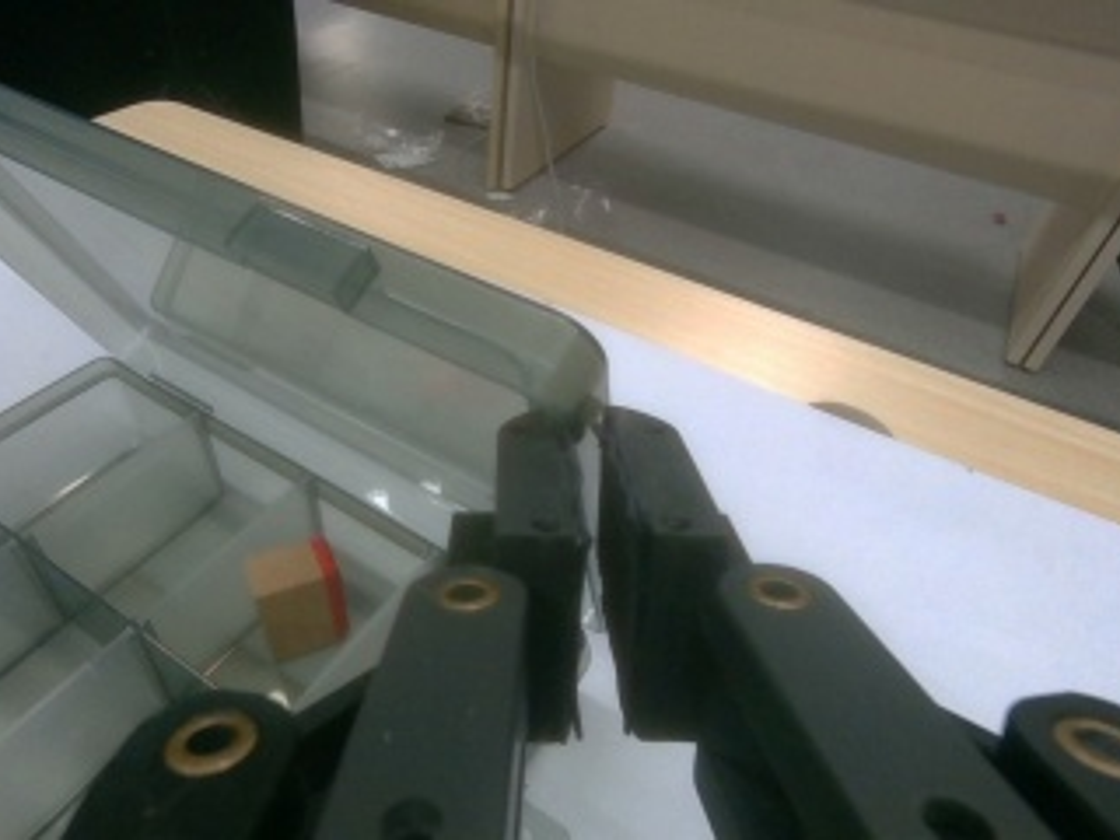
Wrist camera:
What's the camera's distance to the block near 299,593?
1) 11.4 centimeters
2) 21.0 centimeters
2)
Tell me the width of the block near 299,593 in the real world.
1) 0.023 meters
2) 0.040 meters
1)
